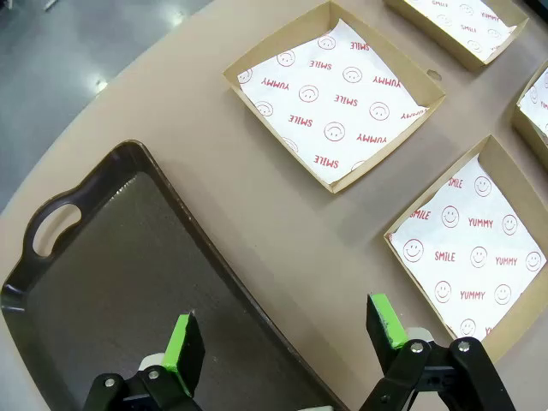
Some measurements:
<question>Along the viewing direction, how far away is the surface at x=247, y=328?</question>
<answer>~24cm</answer>
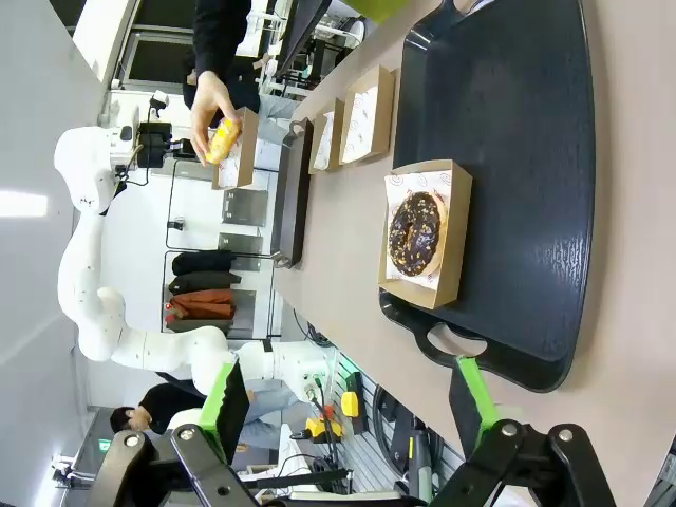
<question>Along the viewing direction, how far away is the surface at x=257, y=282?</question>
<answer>~450cm</answer>
